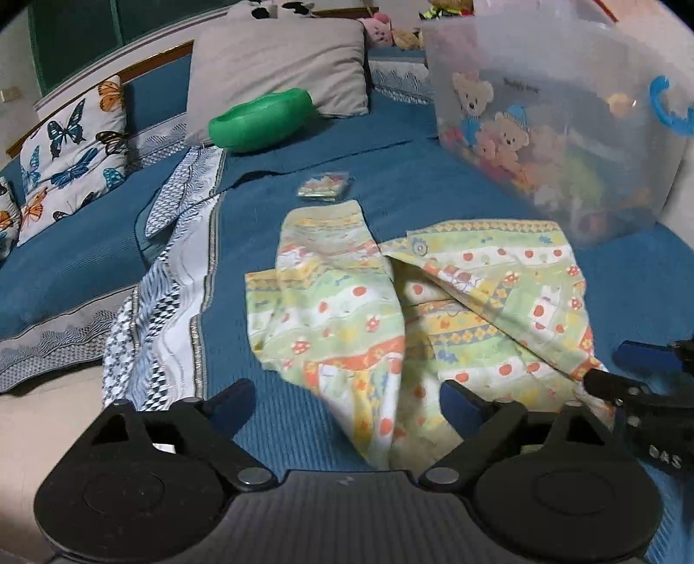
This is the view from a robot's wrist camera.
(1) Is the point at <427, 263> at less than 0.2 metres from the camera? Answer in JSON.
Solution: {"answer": false}
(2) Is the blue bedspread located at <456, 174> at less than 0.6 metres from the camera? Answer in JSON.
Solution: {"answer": true}
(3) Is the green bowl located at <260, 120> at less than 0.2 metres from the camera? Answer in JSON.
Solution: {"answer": false}
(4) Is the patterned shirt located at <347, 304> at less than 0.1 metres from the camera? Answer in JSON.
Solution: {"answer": false}
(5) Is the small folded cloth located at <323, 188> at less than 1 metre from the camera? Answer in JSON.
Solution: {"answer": true}
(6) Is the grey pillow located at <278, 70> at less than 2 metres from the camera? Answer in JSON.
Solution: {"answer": true}
